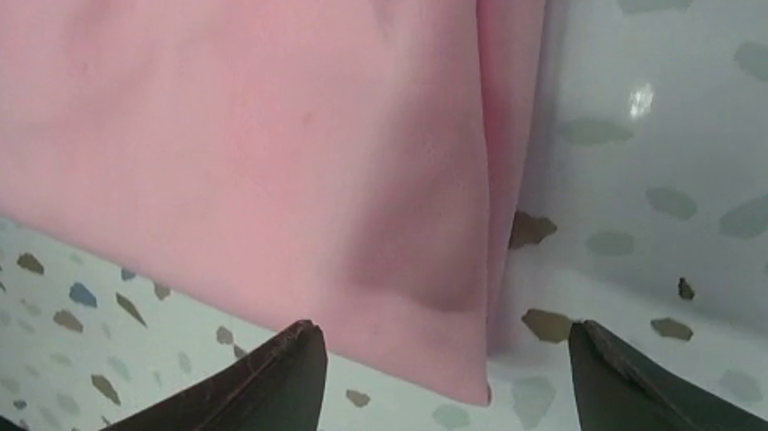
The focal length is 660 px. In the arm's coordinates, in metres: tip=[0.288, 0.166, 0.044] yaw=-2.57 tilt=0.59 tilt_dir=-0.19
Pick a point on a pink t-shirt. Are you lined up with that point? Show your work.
Pink t-shirt: pixel (239, 63)
Spot straight below the gripper: (479, 293)
Error right in the image: about -0.069 m
Error up in the image: about 0.050 m
Image right, in the arm's axes = (cos(yaw), sin(yaw)) = (cos(-2.57), sin(-2.57)) = (-0.841, -0.541)
Image up, in the arm's axes = (-sin(yaw), cos(yaw)) = (0.541, -0.841)
Move = error right * image right + error up * image up = -0.069 * (-0.841, -0.541) + 0.050 * (0.541, -0.841) = (0.085, -0.005) m
Goal = tip + move = (0.288, 0.166) + (0.085, -0.005) = (0.373, 0.161) m
Distance to move = sqrt(0.085^2 + (-0.005)^2) = 0.085 m
Lined up (within 0.02 m)? 0.085 >= 0.02, so no
